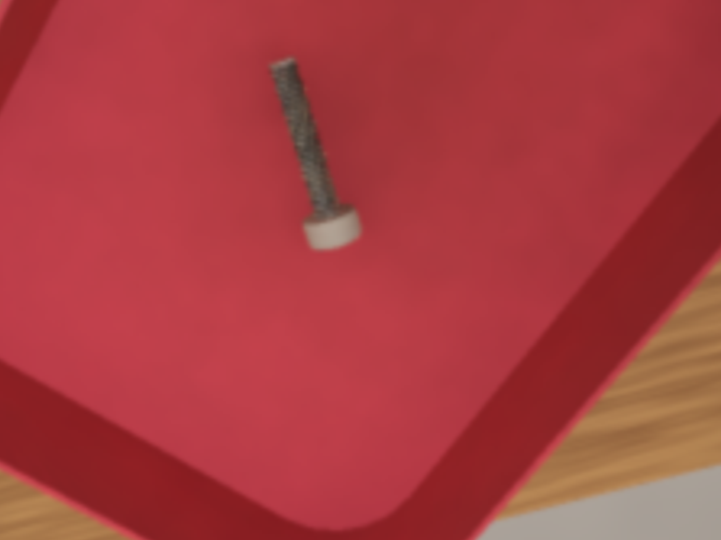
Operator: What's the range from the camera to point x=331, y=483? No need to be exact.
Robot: Roughly 45 cm from the viewpoint.
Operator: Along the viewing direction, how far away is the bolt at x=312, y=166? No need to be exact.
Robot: Roughly 38 cm.
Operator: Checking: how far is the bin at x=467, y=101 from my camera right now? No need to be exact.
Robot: That's 39 cm.
